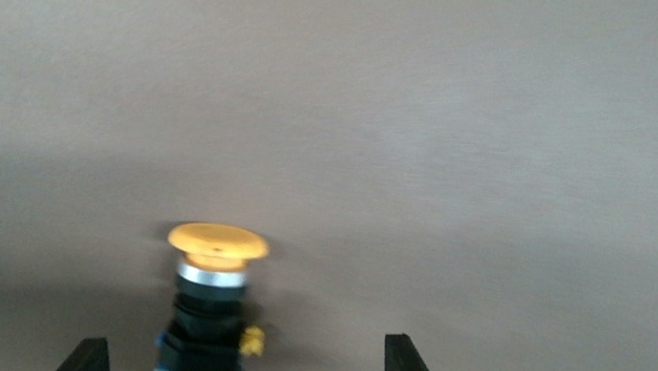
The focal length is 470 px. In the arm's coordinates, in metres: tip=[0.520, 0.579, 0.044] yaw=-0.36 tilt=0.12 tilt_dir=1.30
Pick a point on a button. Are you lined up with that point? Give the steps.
Button: pixel (207, 335)
Going straight down, the gripper lands at: (254, 305)
Gap right in the picture ~ -0.018 m
Gap up in the picture ~ -0.008 m
Picture right, in the arm's axes = (cos(yaw), sin(yaw)) = (cos(-0.36), sin(-0.36)) = (0.936, -0.352)
Picture up, in the arm's axes = (-sin(yaw), cos(yaw)) = (0.352, 0.936)
Move = gap right * picture right + gap up * picture up = -0.018 * (0.936, -0.352) + (-0.008) * (0.352, 0.936) = (-0.020, -0.001) m
Target = tip + move = (0.520, 0.579) + (-0.020, -0.001) = (0.500, 0.578) m
Length of the move = sqrt((-0.020)**2 + (-0.001)**2) = 0.02002 m
Lined up (within 0.02 m)? 0.02002 >= 0.02, so no
